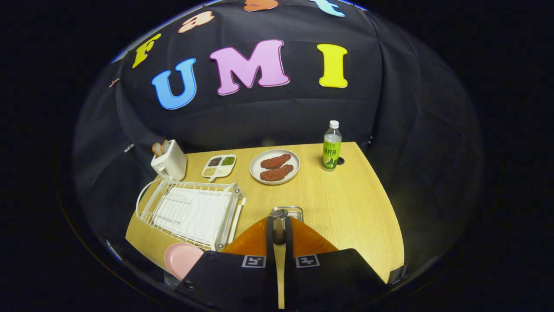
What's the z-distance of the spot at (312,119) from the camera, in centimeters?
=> 69.0cm
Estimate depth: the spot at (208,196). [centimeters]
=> 46.2cm
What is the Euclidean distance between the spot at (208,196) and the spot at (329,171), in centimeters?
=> 47.3cm
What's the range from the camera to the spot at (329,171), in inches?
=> 20.8in
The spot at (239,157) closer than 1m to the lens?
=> yes
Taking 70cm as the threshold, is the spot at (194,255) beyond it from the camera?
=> no
